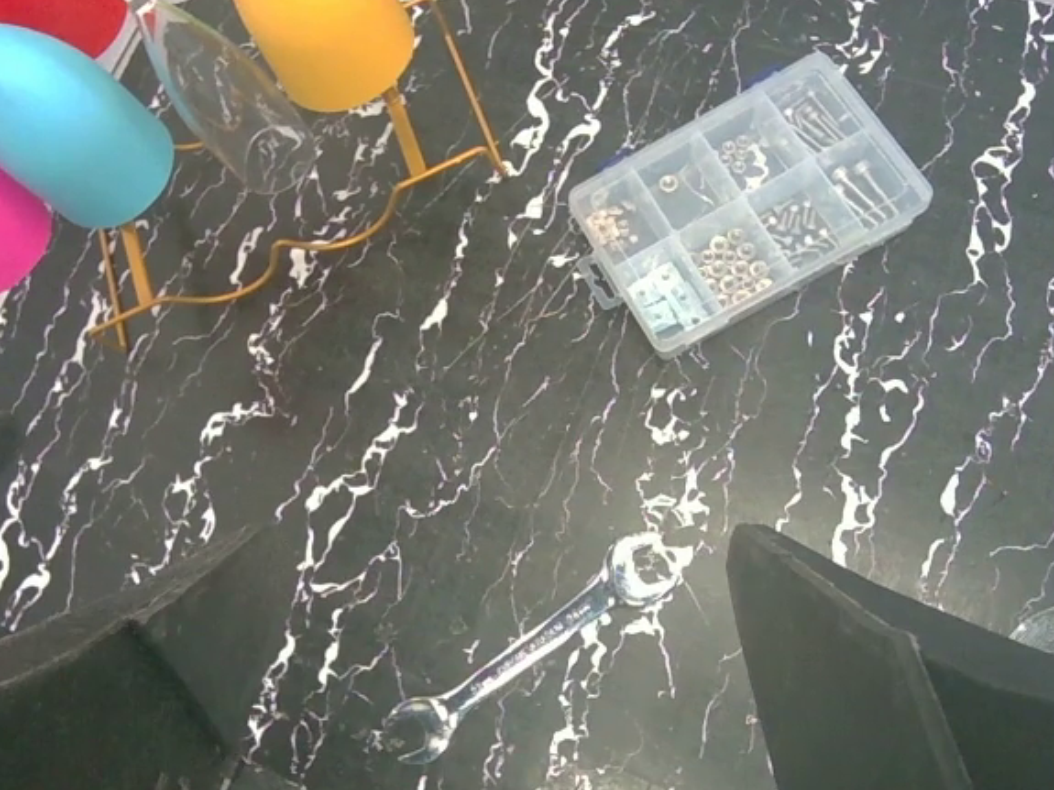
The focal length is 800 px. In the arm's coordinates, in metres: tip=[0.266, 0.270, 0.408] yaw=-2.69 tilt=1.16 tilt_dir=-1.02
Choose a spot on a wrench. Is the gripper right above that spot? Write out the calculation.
Wrench: at (618, 587)
Going straight down, the gripper lands at: (643, 624)
Gap right in the picture ≈ -0.014 m
Gap up in the picture ≈ 0.024 m
Picture right, in the arm's axes = (cos(yaw), sin(yaw)) = (cos(-2.69), sin(-2.69)) = (-0.900, -0.436)
Picture up, in the arm's axes = (-sin(yaw), cos(yaw)) = (0.436, -0.900)
Move = gap right · picture right + gap up · picture up = -0.014 · (-0.900, -0.436) + 0.024 · (0.436, -0.900) = (0.023, -0.015) m
New position = tip + move = (0.266, 0.270) + (0.023, -0.015) = (0.289, 0.255) m
Length of the move = √(0.023² + (-0.015)²) = 0.027 m
Lined up (within 0.02 m)? 0.027 ≥ 0.02, so no
